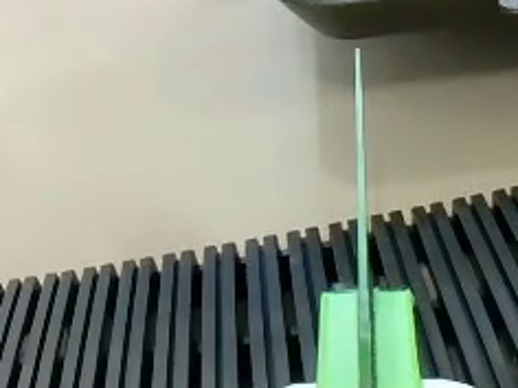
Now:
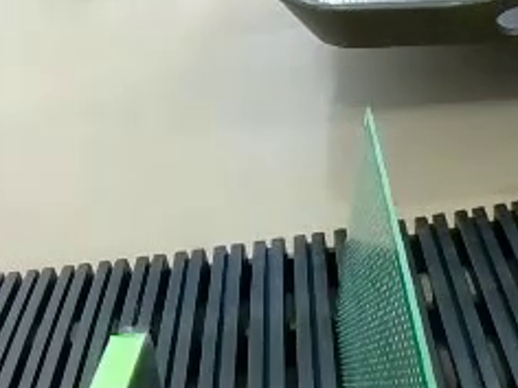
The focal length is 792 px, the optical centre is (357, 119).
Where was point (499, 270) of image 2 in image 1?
out of view
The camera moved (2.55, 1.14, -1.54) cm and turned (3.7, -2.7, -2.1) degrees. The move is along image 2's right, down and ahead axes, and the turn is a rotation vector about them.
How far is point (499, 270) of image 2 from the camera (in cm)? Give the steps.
Same point in image 1: out of view, so can't triangulate
Estimated depth: about 27.5 cm
